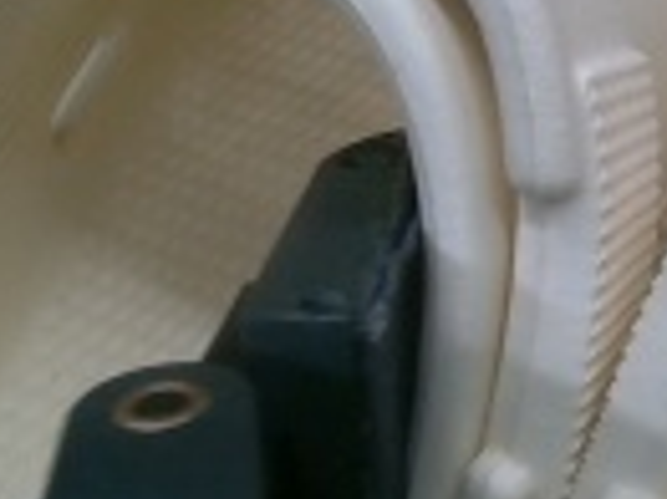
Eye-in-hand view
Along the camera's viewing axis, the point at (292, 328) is 0.074 metres out.
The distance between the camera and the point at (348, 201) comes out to 0.088 metres.
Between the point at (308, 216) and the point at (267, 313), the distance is 0.013 metres.
